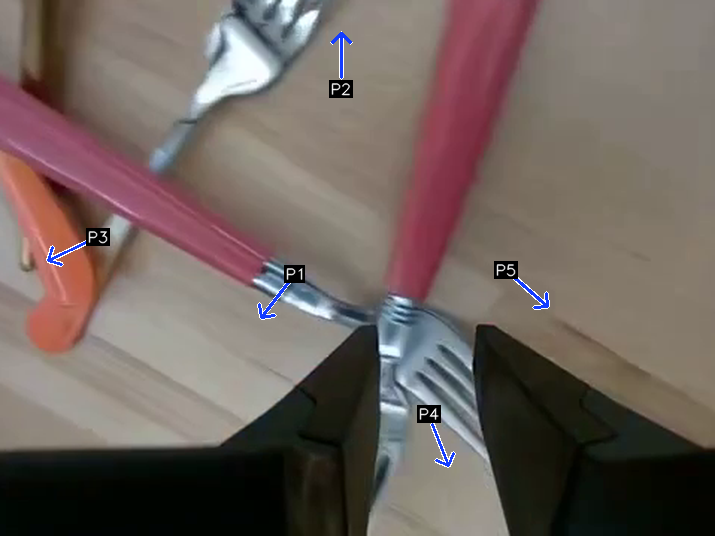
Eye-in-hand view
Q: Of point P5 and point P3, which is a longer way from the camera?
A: Probably point P3.
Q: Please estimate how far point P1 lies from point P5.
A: My estimate is 0.09 m.
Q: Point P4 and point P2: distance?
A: roughly 0.14 m
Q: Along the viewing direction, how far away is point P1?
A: Its depth is about 0.16 m.
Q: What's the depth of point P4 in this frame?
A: Roughly 0.17 m.
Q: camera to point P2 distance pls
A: Estimated at 0.12 m.
